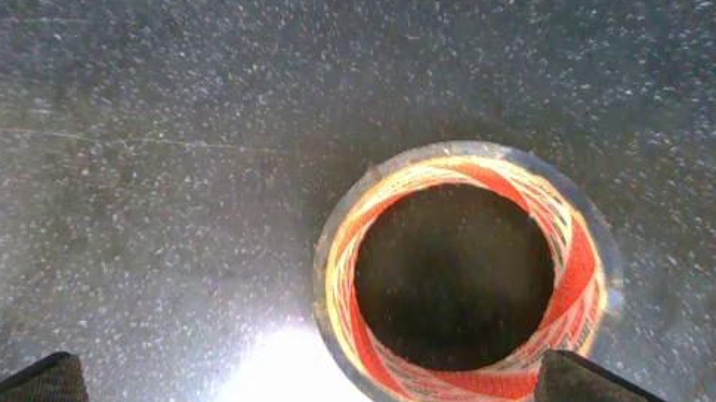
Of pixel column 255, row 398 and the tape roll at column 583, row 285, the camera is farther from pixel column 255, row 398.
